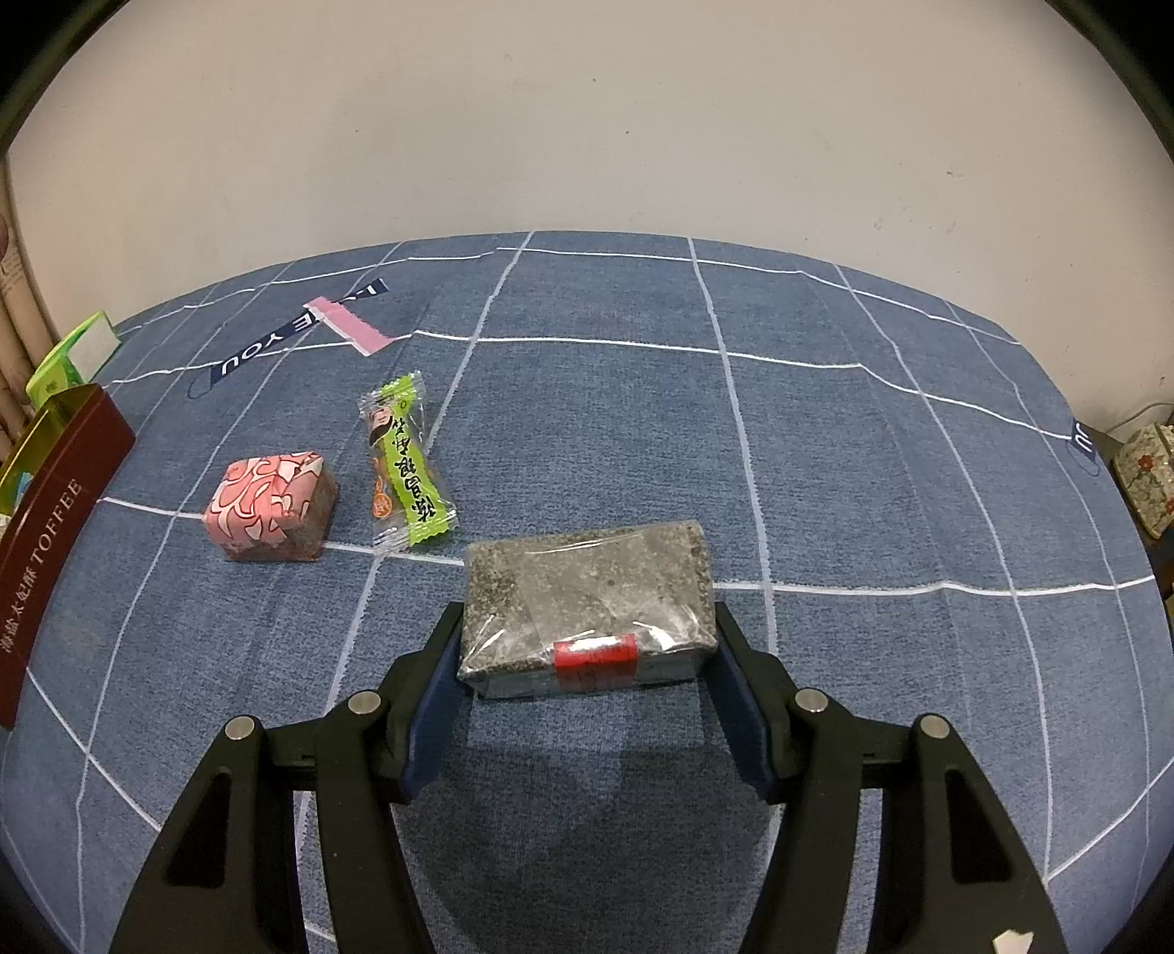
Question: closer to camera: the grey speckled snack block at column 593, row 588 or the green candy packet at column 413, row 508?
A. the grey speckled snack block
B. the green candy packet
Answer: A

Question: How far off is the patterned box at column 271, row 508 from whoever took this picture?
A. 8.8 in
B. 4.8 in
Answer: B

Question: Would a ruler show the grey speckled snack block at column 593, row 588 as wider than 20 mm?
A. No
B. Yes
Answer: B

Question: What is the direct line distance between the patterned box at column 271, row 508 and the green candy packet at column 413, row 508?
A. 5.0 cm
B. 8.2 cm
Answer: A

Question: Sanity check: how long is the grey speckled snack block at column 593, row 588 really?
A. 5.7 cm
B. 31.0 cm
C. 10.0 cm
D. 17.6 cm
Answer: A

